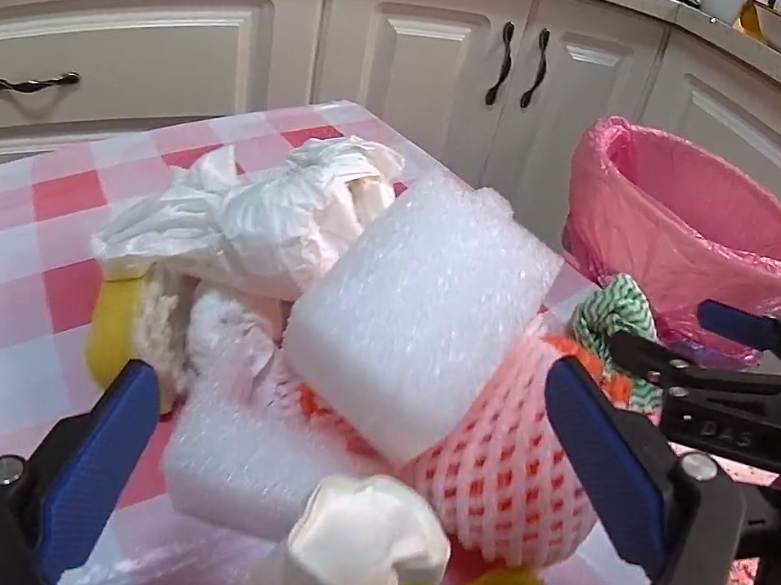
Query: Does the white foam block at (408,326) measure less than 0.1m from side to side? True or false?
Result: true
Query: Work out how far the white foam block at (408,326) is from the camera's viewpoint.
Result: 5in
